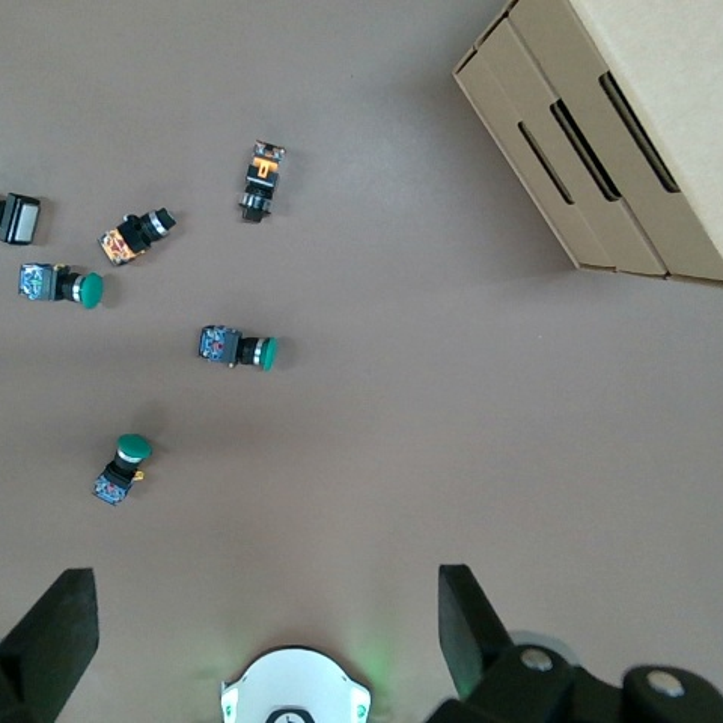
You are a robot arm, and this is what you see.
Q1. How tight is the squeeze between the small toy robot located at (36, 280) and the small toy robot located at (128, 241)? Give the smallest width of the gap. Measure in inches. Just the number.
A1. 1

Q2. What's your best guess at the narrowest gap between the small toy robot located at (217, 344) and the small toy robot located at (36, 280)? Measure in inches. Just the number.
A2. 4

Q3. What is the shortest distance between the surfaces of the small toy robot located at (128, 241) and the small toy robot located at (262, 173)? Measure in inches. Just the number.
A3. 3

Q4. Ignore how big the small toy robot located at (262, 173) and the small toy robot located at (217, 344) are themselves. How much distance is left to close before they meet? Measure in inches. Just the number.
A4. 4

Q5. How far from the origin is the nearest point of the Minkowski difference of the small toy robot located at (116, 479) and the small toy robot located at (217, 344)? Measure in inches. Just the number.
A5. 5

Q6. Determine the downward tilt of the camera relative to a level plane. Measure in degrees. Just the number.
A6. 77

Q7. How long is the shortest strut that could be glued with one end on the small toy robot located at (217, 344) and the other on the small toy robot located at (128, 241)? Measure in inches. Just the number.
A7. 4

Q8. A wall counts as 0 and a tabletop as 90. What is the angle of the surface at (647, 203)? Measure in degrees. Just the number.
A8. 0

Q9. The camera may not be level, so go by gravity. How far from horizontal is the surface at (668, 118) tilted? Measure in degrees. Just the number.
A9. 0

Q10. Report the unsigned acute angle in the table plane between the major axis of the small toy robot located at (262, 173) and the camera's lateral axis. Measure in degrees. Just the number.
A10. 73

